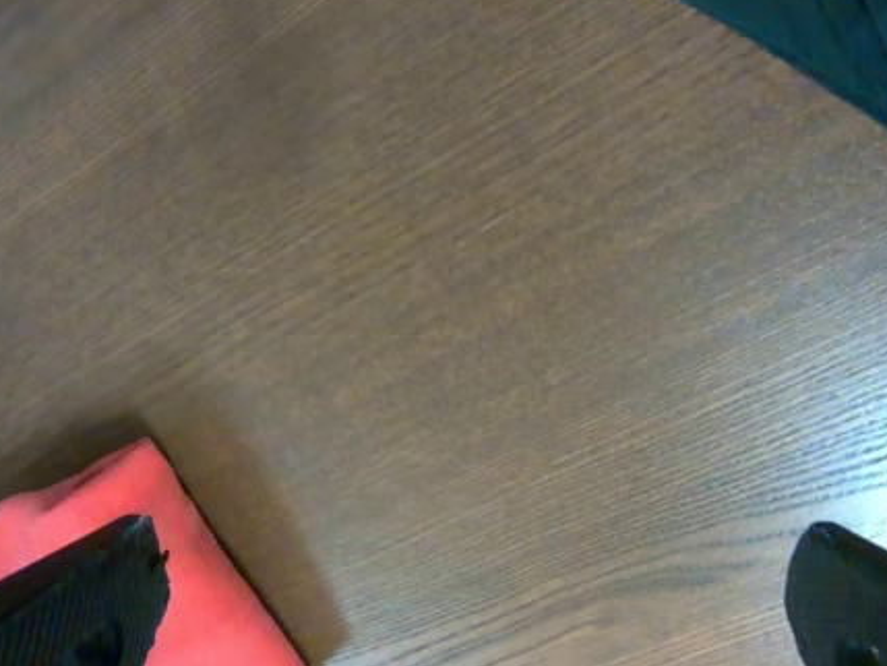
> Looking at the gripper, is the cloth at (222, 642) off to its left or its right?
left
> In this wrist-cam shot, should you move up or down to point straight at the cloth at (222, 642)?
down
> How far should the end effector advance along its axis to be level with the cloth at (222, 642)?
139 millimeters
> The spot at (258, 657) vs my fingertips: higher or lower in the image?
lower
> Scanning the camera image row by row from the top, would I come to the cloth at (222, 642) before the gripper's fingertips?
no
